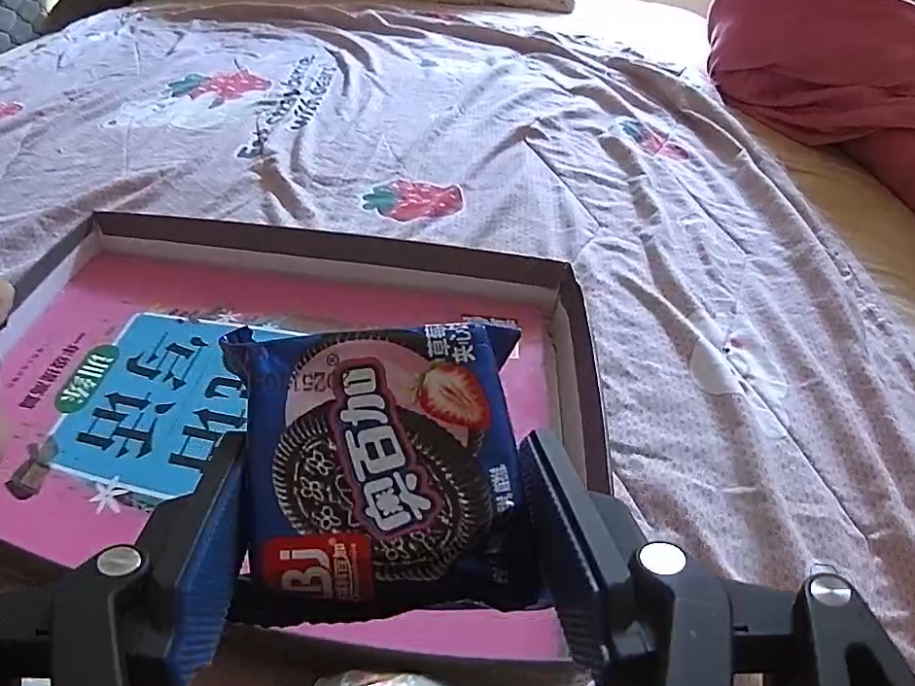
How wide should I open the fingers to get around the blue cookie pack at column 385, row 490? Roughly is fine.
5 cm

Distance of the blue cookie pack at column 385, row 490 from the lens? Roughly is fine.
10 cm

